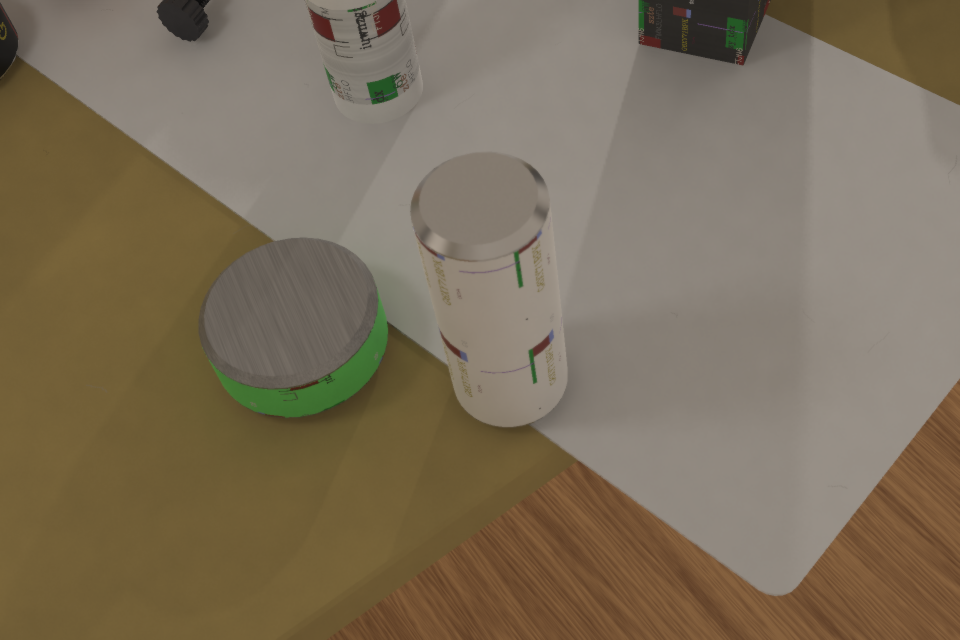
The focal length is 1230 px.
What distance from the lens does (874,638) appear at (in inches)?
49.72

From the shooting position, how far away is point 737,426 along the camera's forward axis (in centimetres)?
54.4

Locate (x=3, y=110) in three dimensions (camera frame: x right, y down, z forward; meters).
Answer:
(-0.278, -0.122, 0.716)

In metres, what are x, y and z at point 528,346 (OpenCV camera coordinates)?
(0.020, 0.011, 0.502)

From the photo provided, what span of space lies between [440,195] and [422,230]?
0.016 meters

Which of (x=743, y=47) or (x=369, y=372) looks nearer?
(x=369, y=372)

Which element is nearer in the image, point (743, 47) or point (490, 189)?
point (490, 189)

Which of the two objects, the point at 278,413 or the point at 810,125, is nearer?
the point at 278,413

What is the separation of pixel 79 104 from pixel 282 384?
0.881 ft

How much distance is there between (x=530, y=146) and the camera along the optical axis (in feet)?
2.135

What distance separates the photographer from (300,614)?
520 mm

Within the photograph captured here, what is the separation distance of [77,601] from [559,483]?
0.910m

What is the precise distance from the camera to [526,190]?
45.9 centimetres

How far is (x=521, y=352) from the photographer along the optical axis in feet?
1.651

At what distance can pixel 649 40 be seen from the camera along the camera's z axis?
0.678m

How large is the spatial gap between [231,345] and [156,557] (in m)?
0.099

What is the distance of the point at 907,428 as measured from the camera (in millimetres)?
534
